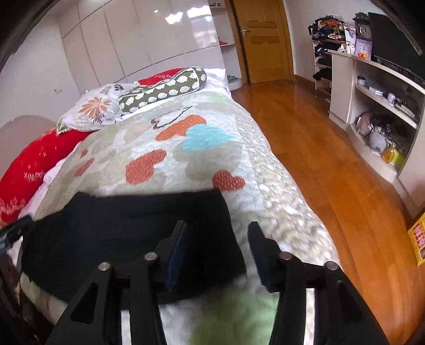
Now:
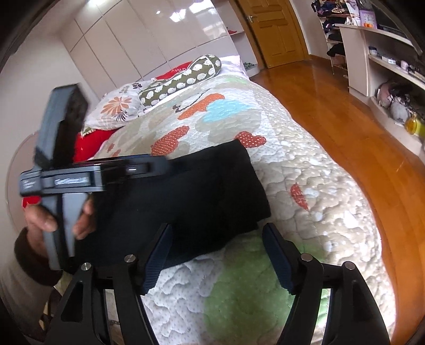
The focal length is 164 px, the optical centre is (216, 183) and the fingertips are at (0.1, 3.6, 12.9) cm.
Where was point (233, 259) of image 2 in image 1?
[210, 309]
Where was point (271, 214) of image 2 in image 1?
[246, 269]
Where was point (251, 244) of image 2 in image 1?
[226, 295]
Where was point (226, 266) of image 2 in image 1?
[204, 314]
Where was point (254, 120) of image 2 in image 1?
[234, 156]
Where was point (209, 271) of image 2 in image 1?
[189, 317]
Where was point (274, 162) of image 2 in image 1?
[251, 211]
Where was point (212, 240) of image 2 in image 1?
[190, 285]
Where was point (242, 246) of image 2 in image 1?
[218, 298]
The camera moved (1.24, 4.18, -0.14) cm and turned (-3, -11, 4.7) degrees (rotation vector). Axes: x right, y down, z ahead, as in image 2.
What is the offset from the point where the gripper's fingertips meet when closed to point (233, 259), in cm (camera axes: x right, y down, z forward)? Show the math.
In image 1: (210, 309)
Lens distortion: too large to triangulate
Depth ≈ 11.2 cm
Right of the camera ≈ 1.2 cm
Down from the camera ≈ 5.7 cm
From the fingertips = (right, down, depth) - fingertips = (1.2, 5.7, 11.2) - (0.1, 3.6, 12.9) = (1.1, 2.1, -1.7) cm
Between the fingers? maybe
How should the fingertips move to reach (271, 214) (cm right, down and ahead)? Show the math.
In image 1: (246, 269)
Lens distortion: too large to triangulate
Depth ≈ 13.1 cm
Right of the camera ≈ 4.6 cm
Down from the camera ≈ 2.6 cm
From the fingertips = (right, down, depth) - fingertips = (4.6, 2.6, 13.1) - (0.1, 3.6, 12.9) = (4.5, -1.0, 0.2) cm
Between the fingers? maybe
